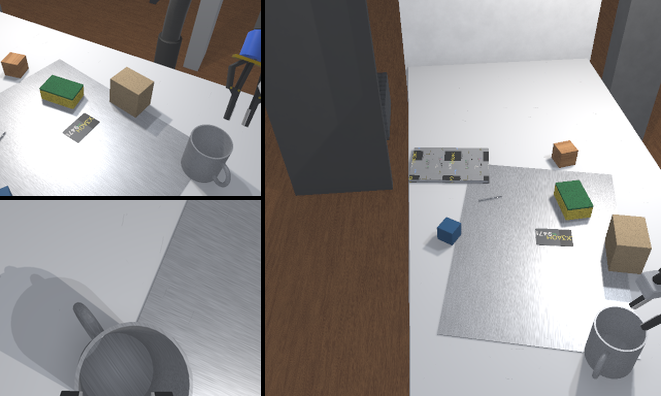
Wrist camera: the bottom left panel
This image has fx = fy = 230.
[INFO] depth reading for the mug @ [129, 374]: 25.7 cm
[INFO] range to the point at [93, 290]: 27.5 cm
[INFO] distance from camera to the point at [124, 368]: 25.7 cm
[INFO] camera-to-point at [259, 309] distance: 31.5 cm
